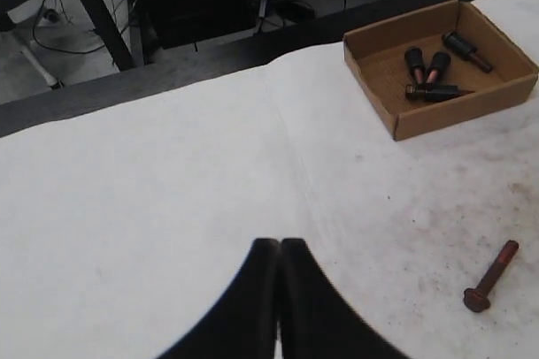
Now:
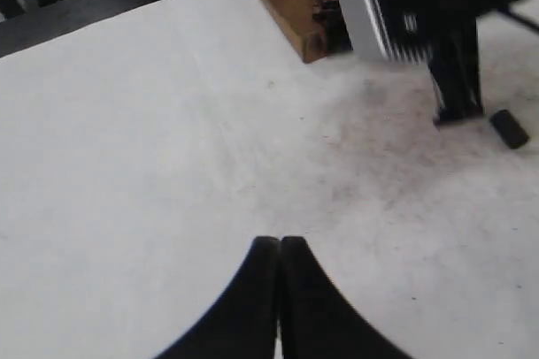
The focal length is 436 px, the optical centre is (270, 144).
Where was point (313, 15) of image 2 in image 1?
[406, 94]
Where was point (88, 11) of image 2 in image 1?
[193, 70]
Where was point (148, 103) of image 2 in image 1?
[238, 164]
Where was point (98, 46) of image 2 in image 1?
[198, 104]
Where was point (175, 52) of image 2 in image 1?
[268, 117]
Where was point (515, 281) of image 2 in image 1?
out of view
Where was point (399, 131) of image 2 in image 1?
[495, 226]
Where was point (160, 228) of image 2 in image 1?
hidden
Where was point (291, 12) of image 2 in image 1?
[384, 89]
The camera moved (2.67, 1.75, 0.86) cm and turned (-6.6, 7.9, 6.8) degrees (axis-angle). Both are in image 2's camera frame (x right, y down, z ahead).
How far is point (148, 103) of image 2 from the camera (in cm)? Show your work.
In image 1: (238, 164)
Lens distortion: small
With the camera's turn undone = (238, 164) rotated by (6.6, -7.9, -6.8) degrees = (176, 121)
Parallax in x = 176 - 148 = 28 px
Pixels from centre = 176 - 270 = -94 px
Depth = (focal length * move right - pixels from centre * move ahead) / parallax = (436 * 2.67 - (-94) * 0.86) / 28 = (1164.12 - (-80.84)) / 28 = 1244.96 / 28 = 44.5 cm
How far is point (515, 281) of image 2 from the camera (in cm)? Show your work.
In image 1: out of view, so can't triangulate
Depth ≈ 32.8 cm
